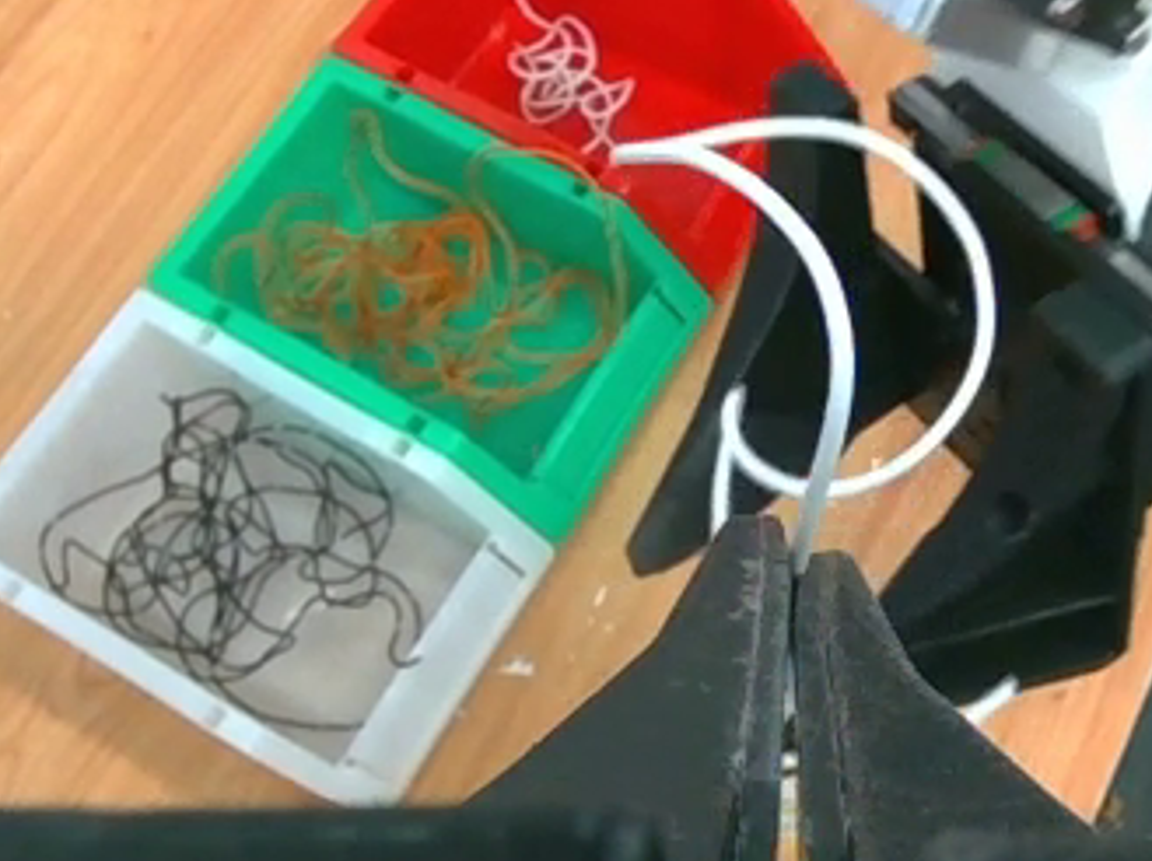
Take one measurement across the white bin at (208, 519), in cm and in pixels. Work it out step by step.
True size ≈ 18.5 cm
Edge pixels: (38, 413), (467, 684)
Size in the image = sqrt((467 - 38)^2 + (684 - 413)^2) = 507 px
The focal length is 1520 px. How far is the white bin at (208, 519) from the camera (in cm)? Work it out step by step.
Distance = focal length * true size / size in the image = 1520 * 18.5 / 507 = 55.5 cm
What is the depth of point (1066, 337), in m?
0.26
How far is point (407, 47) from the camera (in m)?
0.65
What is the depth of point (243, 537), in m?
0.60
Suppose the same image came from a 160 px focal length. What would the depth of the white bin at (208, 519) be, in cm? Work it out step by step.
Distance = focal length * true size / size in the image = 160 * 18.5 / 507 = 5.8 cm
